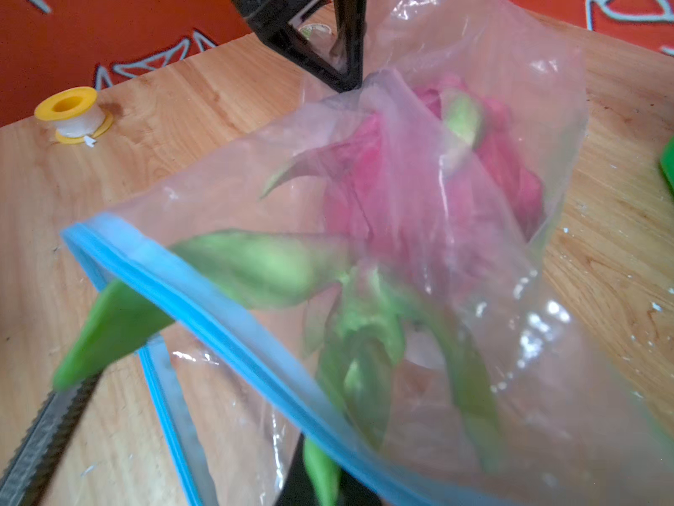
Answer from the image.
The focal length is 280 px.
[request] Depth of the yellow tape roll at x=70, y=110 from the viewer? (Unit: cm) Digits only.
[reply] 27.0
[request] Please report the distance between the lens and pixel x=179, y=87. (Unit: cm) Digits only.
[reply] 33.4
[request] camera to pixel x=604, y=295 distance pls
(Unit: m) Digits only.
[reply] 0.192
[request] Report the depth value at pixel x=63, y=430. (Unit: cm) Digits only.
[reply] 14.8
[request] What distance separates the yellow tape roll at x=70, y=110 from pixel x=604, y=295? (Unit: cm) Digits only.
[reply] 47.5
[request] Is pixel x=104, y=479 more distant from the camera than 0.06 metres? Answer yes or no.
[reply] Yes.
